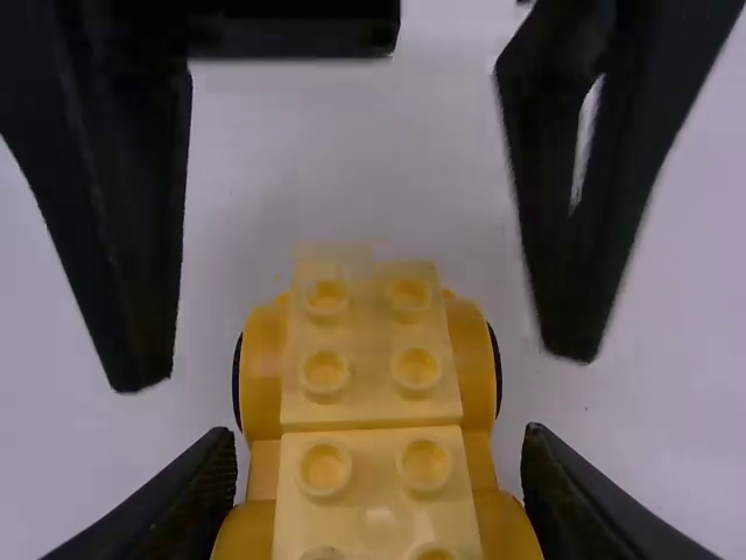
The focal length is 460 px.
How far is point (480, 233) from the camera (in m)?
0.165
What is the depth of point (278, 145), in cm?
20.0
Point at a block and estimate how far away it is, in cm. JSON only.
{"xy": [374, 495], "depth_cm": 6.9}
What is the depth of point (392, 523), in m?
0.066
